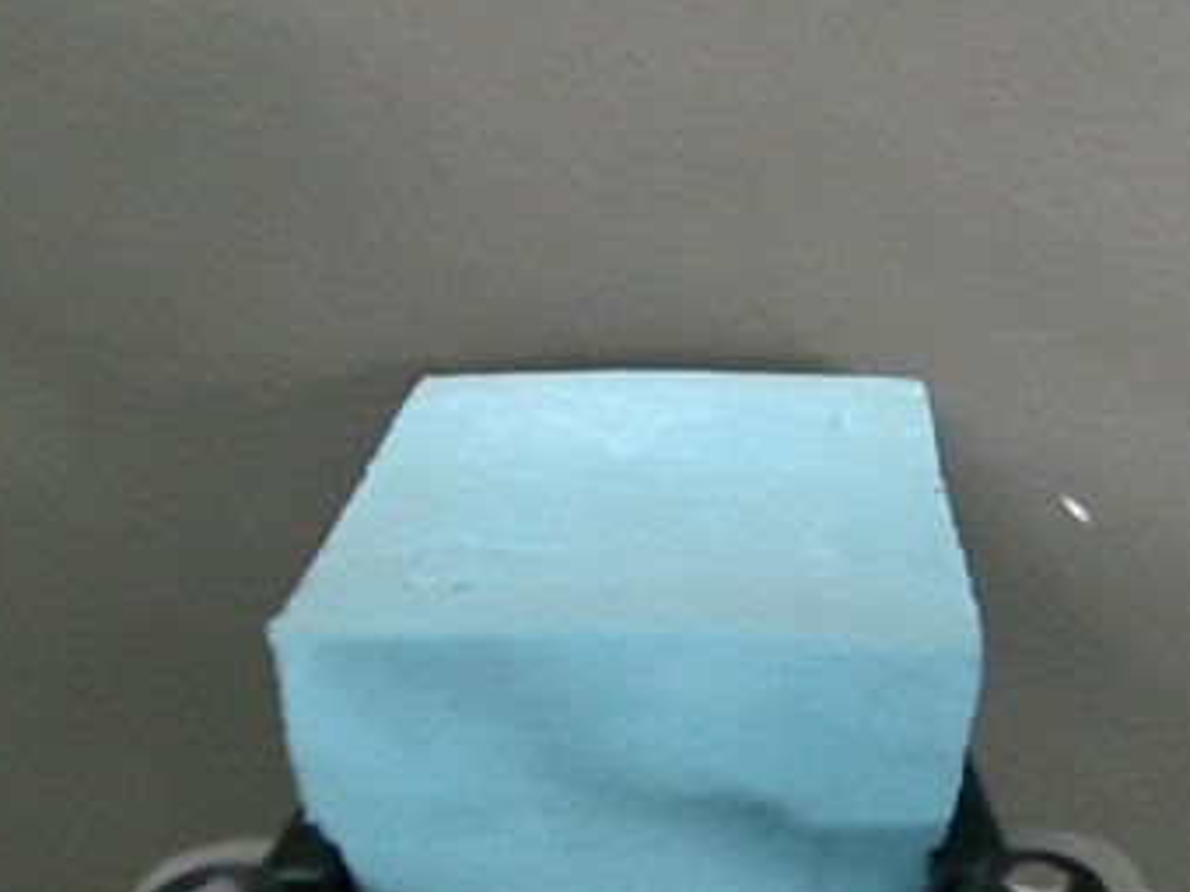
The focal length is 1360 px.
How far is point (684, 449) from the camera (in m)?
0.148
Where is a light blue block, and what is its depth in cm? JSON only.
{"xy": [624, 645], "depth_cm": 11.4}
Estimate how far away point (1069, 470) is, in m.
0.182
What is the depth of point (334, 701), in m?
0.115
